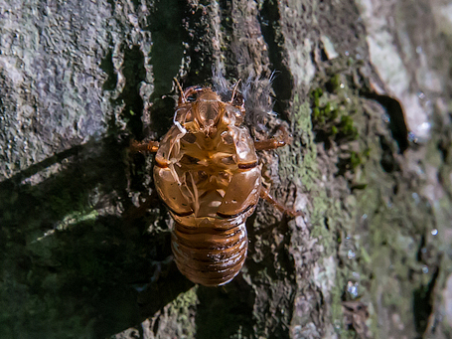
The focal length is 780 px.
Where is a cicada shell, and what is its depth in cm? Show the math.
Location: (210, 184)
Edges: (206, 88), (214, 285)
Span in pixels = sqrt((214 - 206)^2 + (285 - 88)^2) = 197 px
Actual span: about 3.0 cm
Depth = focal length * actual span / span in pixels = 780 * 3.0 / 197 = 11.9 cm
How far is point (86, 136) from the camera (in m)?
0.12
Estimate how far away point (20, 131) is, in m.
0.12
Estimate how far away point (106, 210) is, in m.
0.12
